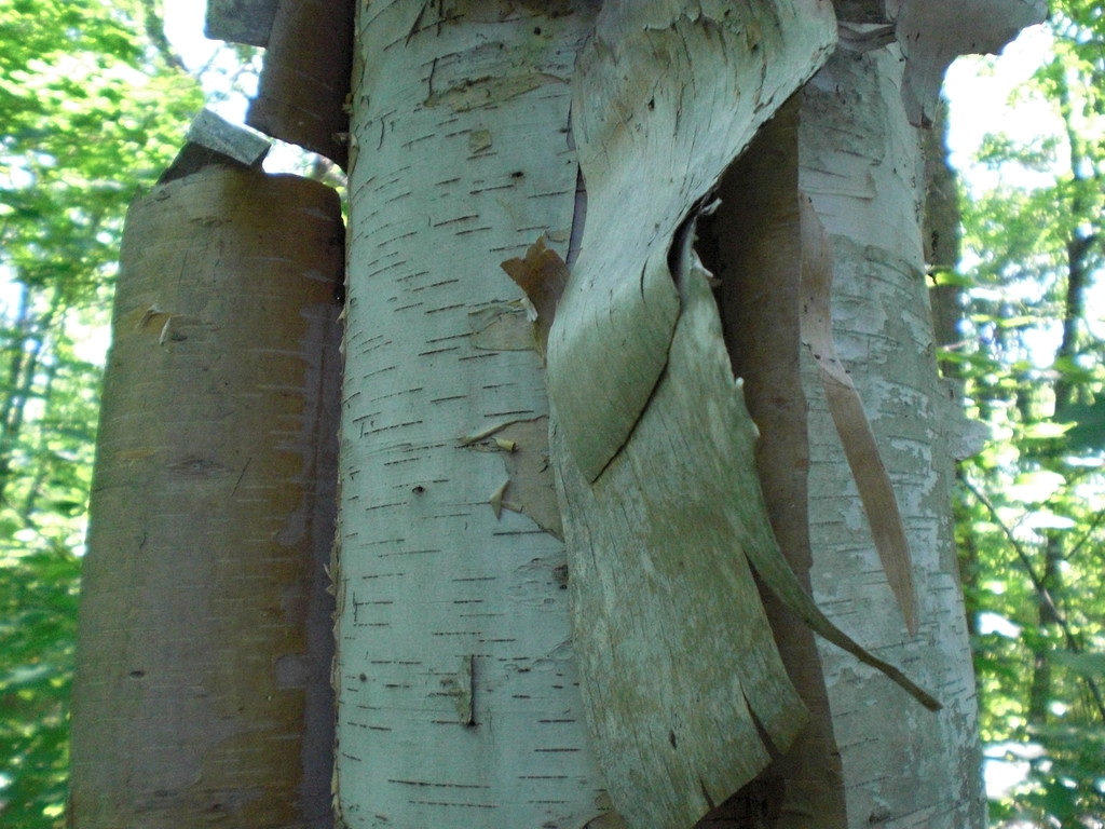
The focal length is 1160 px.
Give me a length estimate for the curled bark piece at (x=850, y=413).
approximately 21.0 cm
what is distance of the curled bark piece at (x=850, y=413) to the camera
approximately 54.5 cm
